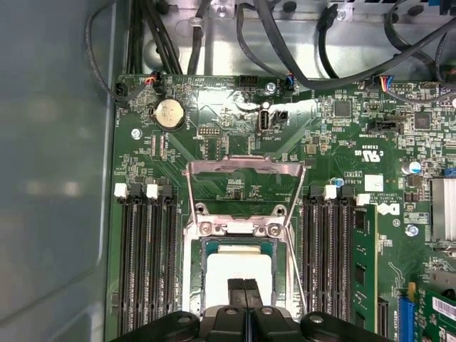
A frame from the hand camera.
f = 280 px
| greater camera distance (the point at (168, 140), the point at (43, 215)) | The point at (168, 140) |
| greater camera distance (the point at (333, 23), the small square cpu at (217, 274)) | The point at (333, 23) |
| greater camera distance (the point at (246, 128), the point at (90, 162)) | The point at (246, 128) |
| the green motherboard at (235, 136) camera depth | 20.0 cm |
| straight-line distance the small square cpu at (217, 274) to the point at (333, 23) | 20.3 cm |
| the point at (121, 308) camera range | 19.0 cm |
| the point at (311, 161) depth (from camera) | 19.9 cm |
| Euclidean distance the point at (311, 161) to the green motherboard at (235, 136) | 5.6 cm |
